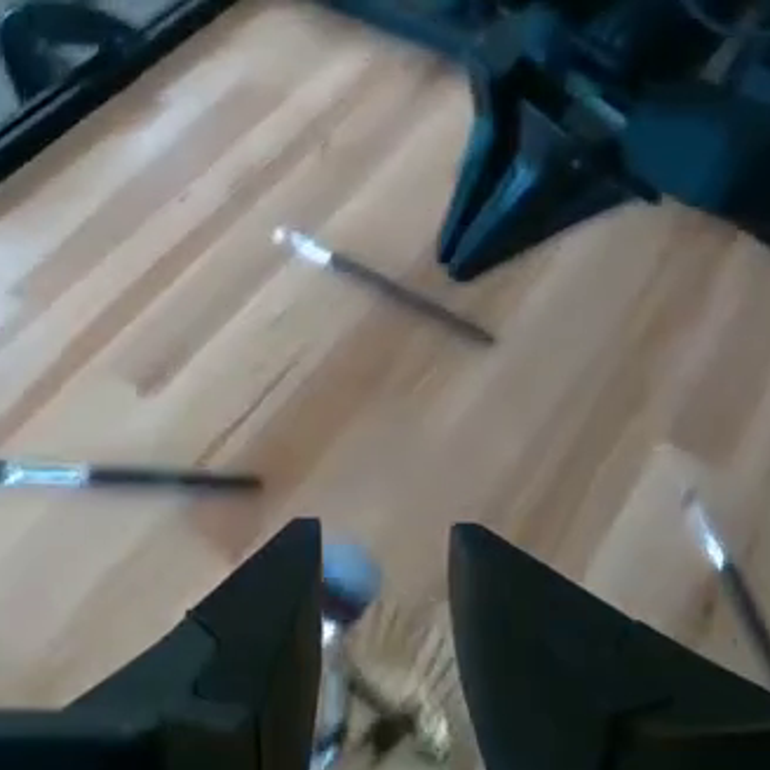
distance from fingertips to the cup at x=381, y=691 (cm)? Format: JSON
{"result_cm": 22.6}

